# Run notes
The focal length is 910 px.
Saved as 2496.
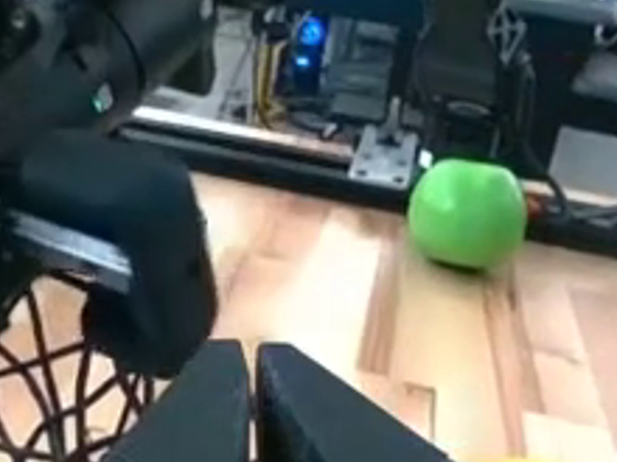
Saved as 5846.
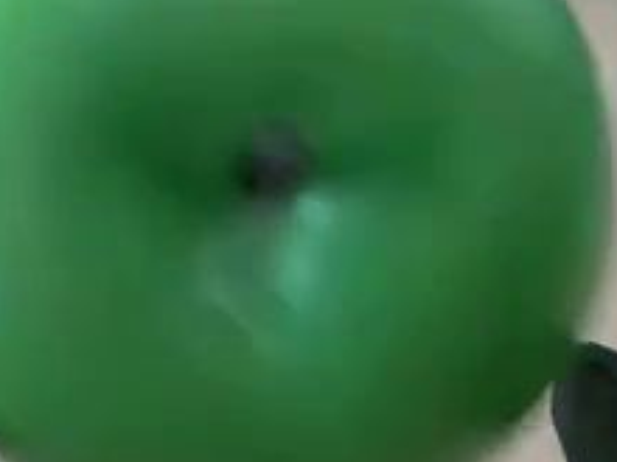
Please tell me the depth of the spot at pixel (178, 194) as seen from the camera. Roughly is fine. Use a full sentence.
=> The estimated depth of the spot at pixel (178, 194) from the camera is 86 mm.
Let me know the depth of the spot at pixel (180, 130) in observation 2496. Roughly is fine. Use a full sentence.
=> Relative to the camera, the spot at pixel (180, 130) in observation 2496 sits at a depth of 726 mm.
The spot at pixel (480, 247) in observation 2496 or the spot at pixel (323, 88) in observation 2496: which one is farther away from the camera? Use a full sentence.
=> Of the pair the spot at pixel (480, 247) in observation 2496 and the spot at pixel (323, 88) in observation 2496, the one farther out is the spot at pixel (323, 88) in observation 2496.
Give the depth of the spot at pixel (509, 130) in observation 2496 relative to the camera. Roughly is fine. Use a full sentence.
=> The depth at the spot at pixel (509, 130) in observation 2496 is 704 mm.
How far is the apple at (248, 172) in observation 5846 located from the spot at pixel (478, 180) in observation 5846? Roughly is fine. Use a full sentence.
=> The spot at pixel (478, 180) in observation 5846 lies at a distance from the apple at (248, 172) in observation 5846 of about 21 mm.
